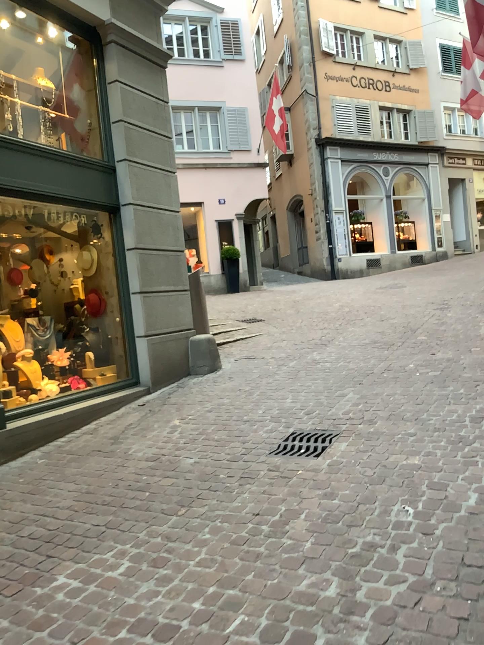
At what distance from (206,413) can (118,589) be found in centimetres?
248

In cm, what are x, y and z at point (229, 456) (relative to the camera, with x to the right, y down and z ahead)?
(-8, 95, 363)

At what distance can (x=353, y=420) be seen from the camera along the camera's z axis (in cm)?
397

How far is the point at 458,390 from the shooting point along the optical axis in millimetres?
4258

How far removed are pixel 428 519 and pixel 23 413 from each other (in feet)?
12.0

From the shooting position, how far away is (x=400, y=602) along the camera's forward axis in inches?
75.0

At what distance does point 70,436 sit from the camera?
457 cm

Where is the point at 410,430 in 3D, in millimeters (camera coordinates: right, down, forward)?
(1124, 763, 3564)

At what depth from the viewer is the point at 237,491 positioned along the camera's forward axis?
3.04 meters

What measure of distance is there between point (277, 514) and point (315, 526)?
242 mm

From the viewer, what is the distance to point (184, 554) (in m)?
2.45

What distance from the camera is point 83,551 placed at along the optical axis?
261 centimetres

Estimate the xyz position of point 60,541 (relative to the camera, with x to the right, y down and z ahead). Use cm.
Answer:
(-92, 115, 274)

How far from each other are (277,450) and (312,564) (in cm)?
139

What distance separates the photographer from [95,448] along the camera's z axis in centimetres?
415

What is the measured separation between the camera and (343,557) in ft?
7.29
